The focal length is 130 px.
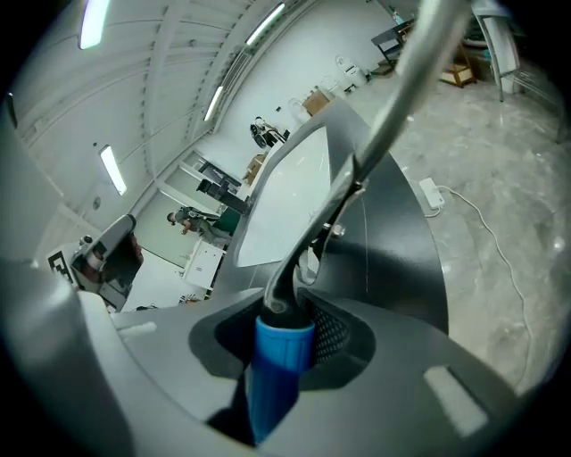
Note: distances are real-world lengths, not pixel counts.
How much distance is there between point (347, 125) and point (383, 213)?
0.23 meters

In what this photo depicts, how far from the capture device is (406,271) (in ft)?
0.23

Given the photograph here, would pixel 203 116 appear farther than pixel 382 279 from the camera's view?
Yes

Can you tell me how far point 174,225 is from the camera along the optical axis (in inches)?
123.53

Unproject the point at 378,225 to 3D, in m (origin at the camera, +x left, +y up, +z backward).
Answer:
(-0.081, 0.000, -0.103)

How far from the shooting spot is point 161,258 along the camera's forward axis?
2624mm

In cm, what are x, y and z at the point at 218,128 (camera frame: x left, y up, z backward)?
(266.4, 383.3, -433.4)

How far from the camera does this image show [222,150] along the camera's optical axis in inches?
188.14

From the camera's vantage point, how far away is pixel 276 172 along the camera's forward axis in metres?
0.48

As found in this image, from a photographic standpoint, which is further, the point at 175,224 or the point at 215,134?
the point at 215,134

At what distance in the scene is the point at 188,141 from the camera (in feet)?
11.47

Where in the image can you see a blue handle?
(278, 357)

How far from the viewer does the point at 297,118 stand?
3771 millimetres

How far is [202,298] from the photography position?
2.98 metres

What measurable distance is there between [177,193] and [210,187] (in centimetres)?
417.8

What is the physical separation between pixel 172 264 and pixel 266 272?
3925mm

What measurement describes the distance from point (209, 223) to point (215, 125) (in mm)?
3927

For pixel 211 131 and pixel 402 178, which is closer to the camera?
pixel 402 178

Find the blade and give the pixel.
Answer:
[401, 80]
